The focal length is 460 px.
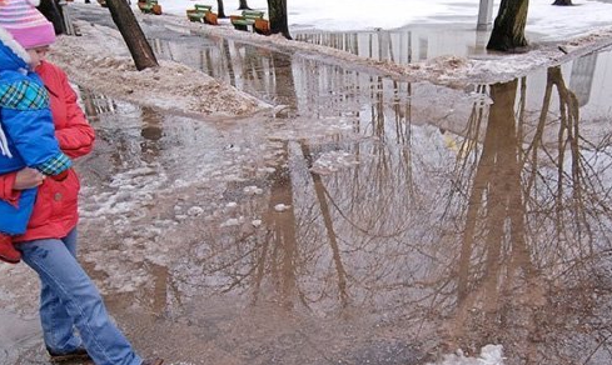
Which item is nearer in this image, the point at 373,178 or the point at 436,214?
the point at 436,214

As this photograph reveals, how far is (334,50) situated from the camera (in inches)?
453

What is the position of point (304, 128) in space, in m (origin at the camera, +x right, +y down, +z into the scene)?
(-0.01, -0.73, 6.20)

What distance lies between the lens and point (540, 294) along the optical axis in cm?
290

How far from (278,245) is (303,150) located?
2.02 m

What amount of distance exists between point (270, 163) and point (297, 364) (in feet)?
9.58

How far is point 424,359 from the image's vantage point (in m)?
2.47

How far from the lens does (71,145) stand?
2.09m

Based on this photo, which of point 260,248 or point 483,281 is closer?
point 483,281

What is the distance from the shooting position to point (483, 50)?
1098 centimetres

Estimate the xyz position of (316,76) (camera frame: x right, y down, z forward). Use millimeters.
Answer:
(204, -2095, 9147)

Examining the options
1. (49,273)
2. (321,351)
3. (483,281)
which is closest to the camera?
(49,273)

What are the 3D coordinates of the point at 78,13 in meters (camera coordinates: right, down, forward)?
(-11.75, -8.76, 24.35)

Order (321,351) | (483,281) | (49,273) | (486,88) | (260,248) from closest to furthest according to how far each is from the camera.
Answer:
(49,273), (321,351), (483,281), (260,248), (486,88)

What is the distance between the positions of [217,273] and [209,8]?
18.9m

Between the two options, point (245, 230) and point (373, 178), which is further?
point (373, 178)

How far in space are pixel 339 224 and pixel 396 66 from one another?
634cm

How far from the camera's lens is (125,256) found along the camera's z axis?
138 inches

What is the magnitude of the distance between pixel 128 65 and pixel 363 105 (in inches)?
217

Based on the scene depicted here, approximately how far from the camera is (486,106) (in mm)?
6881

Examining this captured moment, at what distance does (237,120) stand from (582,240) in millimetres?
4627

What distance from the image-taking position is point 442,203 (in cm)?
411

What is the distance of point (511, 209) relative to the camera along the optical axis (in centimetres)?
393
